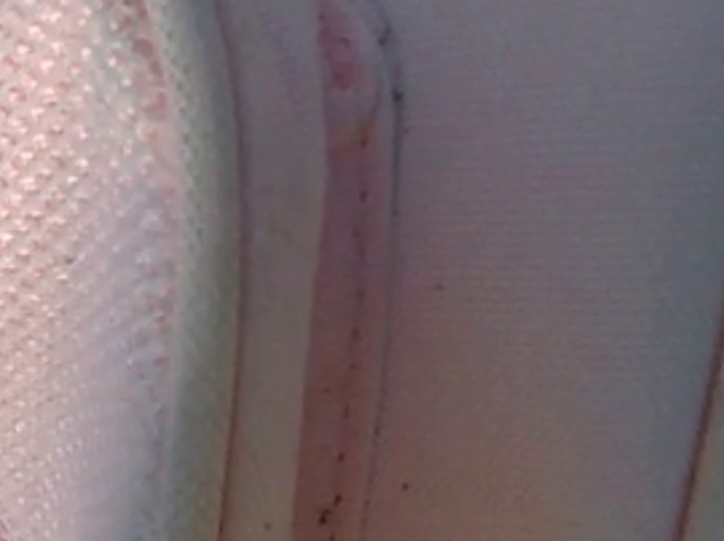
1. How far off is the surface at x=111, y=156 from whoever took this picture?
About 7.8 centimeters.
2. What's the distance between the surface at x=475, y=73 and the surface at x=626, y=277?
About 2.2 centimeters.
3. how far away is the surface at x=475, y=73 from the camera in this shot
About 9.7 centimeters.
4. Compare the depth of the surface at x=189, y=282 and the surface at x=438, y=242; which is closer to the camera?
The surface at x=189, y=282.
5. From the viewpoint of this shot, is the surface at x=478, y=202 under 4.5 centimeters away? (yes/no)
No.
6. How far into the scene is the surface at x=711, y=228, counting from the camera?
About 9.3 centimeters.
7. What's the length of the vector from the surface at x=189, y=282 to the surface at x=438, y=242?
About 3.0 centimeters.
8. Depth estimate for the surface at x=626, y=277, please.
About 9.6 centimeters.
